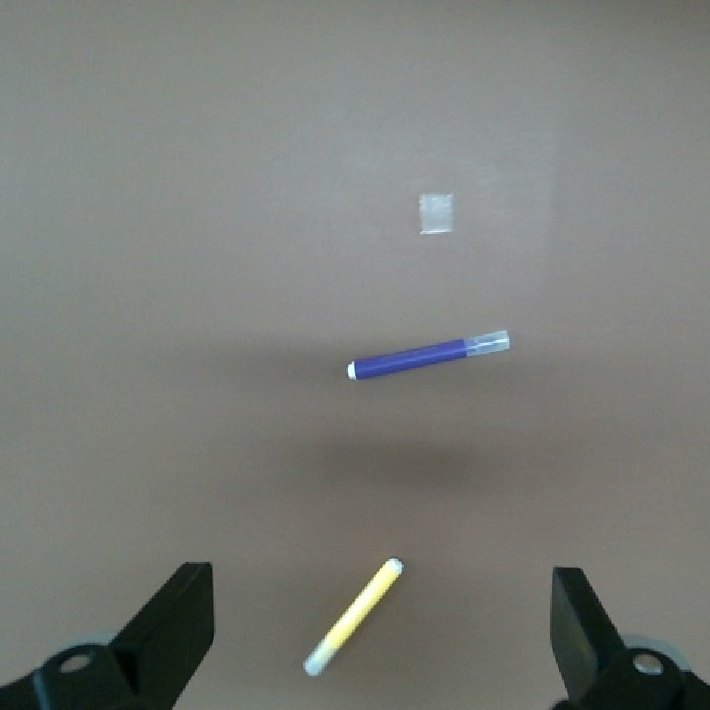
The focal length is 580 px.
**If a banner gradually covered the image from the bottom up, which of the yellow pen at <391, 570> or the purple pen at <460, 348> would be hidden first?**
The yellow pen.

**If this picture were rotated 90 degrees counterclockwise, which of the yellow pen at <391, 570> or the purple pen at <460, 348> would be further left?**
The purple pen.

